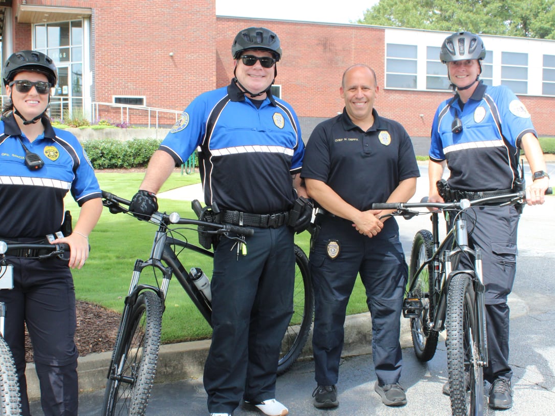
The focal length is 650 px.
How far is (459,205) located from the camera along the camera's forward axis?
403 cm

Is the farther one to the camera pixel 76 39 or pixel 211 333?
pixel 76 39

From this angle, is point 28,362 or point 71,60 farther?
point 71,60

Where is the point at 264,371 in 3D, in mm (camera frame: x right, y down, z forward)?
(-81, 1044, 4128)

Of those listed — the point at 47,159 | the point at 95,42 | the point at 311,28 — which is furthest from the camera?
the point at 311,28

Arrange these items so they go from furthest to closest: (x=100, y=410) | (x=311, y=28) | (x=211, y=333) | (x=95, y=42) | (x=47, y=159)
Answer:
(x=311, y=28), (x=95, y=42), (x=211, y=333), (x=100, y=410), (x=47, y=159)

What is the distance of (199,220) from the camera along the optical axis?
12.5 feet

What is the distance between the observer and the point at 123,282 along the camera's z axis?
6740 millimetres

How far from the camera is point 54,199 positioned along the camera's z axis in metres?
3.33

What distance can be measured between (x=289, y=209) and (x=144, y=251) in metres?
4.62

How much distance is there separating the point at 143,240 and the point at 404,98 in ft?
96.9

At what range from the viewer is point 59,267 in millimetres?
3371

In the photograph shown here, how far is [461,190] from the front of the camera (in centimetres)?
451

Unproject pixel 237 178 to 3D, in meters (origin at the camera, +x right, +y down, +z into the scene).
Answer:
(-0.24, -0.17, 3.87)

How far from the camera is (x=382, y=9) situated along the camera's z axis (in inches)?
2699

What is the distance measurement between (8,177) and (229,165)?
125cm

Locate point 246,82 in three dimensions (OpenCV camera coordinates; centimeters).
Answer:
(-19, -78, 399)

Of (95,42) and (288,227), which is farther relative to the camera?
(95,42)

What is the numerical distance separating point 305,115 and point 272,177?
31.0 meters

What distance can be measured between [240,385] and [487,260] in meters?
1.80

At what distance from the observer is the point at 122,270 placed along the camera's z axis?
729 centimetres

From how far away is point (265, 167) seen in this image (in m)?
3.91

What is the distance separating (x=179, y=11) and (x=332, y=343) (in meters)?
27.3
